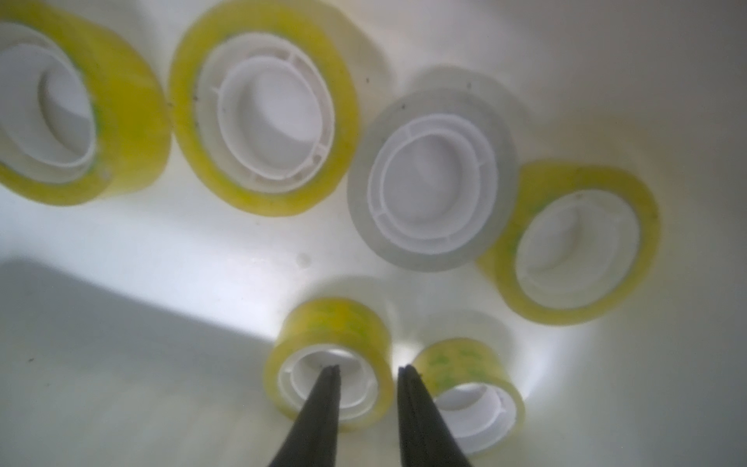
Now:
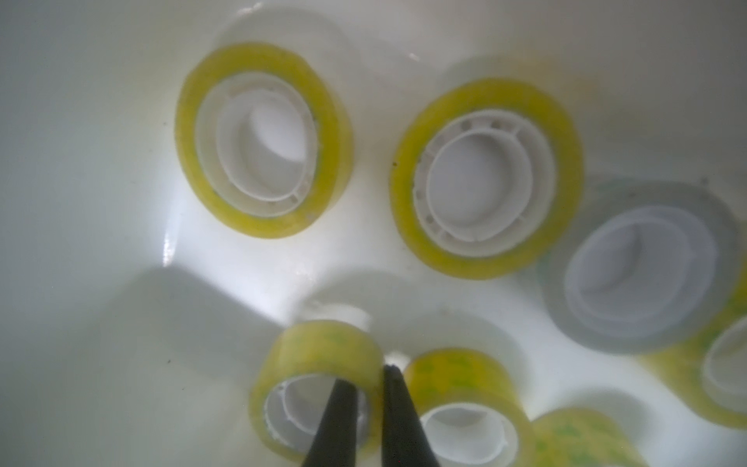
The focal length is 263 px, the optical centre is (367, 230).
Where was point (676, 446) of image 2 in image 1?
[542, 358]
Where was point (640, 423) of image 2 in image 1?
[508, 343]
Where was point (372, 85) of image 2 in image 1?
[166, 33]
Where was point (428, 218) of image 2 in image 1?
[229, 160]
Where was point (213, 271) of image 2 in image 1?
[64, 258]
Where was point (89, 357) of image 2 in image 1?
out of view
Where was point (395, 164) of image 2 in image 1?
[173, 105]
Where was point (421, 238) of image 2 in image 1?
[222, 181]
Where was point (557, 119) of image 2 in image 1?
[314, 37]
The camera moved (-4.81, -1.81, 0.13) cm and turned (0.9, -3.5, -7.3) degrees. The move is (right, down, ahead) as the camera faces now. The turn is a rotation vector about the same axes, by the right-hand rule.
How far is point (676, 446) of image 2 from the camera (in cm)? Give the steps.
Match in image 1: (542, 358)
Lens distortion: small, but non-square pixels can throw off triangulation
Depth ≈ 10.2 cm
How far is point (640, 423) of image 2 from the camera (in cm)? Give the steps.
Match in image 1: (508, 343)
Lens distortion: small, but non-square pixels can throw off triangulation
Depth ≈ 10.2 cm
